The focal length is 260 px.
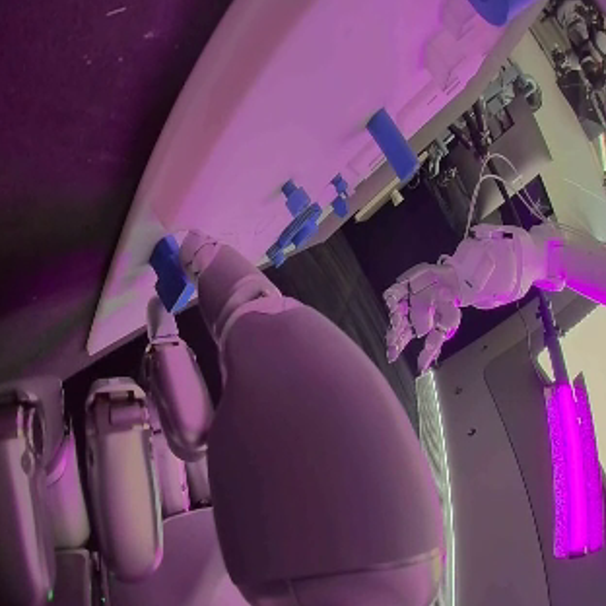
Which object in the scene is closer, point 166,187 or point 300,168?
point 166,187

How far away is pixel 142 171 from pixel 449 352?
3.440 metres

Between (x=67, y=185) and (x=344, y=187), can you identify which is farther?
(x=344, y=187)

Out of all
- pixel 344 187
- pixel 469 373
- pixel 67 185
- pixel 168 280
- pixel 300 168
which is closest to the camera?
pixel 67 185

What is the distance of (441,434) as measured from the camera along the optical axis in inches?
80.49

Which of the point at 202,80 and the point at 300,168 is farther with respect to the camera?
the point at 300,168

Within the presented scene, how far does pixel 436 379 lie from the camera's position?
2.769 m

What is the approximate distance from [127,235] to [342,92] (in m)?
0.102

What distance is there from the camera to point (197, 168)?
0.247 feet

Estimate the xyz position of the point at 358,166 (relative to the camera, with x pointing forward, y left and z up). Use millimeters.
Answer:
(269, -61, 115)

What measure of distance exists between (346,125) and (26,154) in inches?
5.58

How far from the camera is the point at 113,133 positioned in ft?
0.197

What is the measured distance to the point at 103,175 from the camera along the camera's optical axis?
6.7 cm

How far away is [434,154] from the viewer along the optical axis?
1411mm

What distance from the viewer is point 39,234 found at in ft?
0.184

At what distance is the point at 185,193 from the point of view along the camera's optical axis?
80 mm

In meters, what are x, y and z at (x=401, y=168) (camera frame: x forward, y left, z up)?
(0.156, -0.063, 0.067)

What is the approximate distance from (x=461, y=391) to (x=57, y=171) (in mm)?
2883

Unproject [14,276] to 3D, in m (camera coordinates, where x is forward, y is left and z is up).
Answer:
(0.054, 0.098, 0.013)

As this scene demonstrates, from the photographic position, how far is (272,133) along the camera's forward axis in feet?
0.299

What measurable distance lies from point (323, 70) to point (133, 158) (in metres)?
0.069

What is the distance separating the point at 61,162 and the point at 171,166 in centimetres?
3.6

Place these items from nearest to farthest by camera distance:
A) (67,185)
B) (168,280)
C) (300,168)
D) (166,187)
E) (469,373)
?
(67,185)
(166,187)
(168,280)
(300,168)
(469,373)
